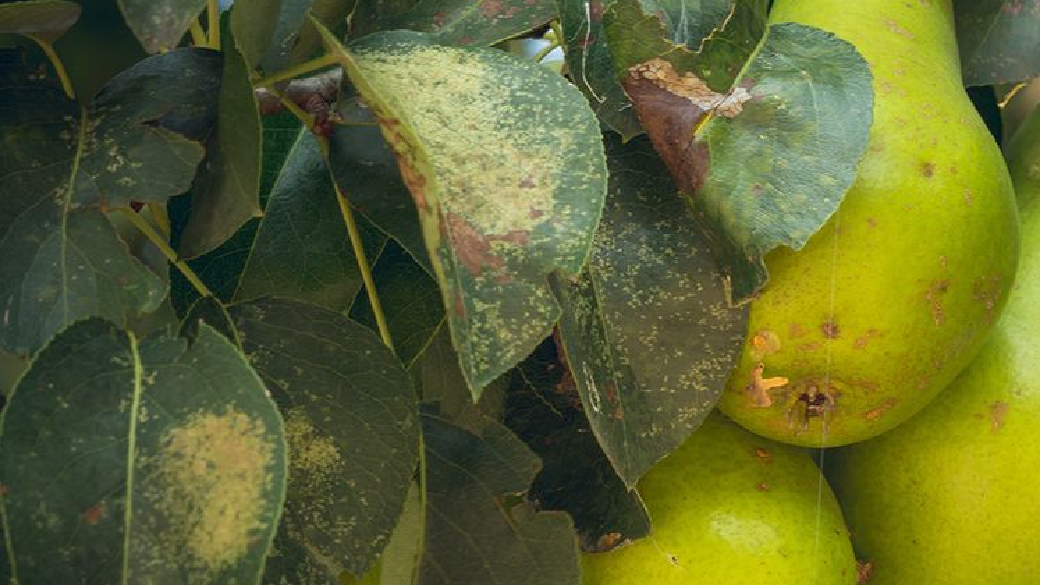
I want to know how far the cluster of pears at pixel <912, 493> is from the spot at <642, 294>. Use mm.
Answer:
It comes to 81mm.
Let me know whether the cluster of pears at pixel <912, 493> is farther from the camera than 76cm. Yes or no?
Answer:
No
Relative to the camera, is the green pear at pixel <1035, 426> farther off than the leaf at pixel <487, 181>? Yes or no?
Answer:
Yes
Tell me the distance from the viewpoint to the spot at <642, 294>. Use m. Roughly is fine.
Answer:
Close to 0.47m.
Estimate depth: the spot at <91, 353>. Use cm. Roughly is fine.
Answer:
Around 46cm.
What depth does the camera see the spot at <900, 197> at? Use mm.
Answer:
483mm from the camera.
